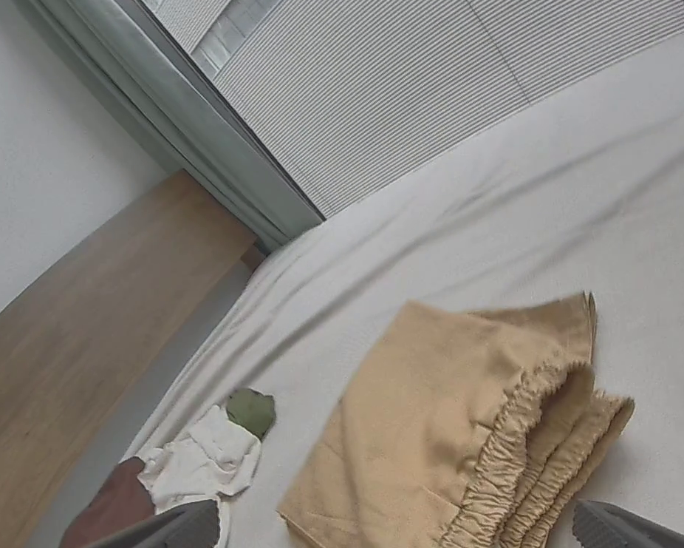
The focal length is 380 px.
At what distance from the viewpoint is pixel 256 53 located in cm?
117.3

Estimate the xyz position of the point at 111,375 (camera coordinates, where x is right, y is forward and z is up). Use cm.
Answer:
(-63.3, 94.8, -25.8)

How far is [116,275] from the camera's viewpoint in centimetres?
107.8

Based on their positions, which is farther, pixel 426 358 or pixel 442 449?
pixel 426 358

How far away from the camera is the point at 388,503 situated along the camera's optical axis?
19.7cm

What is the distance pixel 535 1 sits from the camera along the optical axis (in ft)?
2.63

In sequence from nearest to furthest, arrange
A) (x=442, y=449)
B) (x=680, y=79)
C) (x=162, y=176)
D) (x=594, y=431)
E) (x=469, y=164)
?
(x=594, y=431)
(x=442, y=449)
(x=680, y=79)
(x=469, y=164)
(x=162, y=176)

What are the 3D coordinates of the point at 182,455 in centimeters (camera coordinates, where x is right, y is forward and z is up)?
(-23.2, 49.2, -24.8)

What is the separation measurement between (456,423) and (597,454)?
95 millimetres

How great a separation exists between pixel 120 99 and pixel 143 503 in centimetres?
132.2

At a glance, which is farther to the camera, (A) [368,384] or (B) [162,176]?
(B) [162,176]

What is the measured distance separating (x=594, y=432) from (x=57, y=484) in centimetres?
109.0

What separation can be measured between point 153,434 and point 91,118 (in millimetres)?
1157

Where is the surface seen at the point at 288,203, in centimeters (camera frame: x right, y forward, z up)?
(-18.9, 135.0, 24.9)

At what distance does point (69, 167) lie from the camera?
3.790 feet

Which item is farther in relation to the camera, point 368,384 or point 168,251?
point 168,251

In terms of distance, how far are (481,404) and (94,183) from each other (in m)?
1.41

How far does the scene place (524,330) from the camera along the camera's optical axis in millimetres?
279

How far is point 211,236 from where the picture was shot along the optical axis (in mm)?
1355

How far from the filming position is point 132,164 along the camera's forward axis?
4.415 feet

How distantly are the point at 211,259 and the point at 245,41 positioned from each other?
28.83 inches

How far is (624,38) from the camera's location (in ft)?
2.45

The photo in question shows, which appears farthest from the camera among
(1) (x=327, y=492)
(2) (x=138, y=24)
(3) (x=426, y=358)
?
(2) (x=138, y=24)
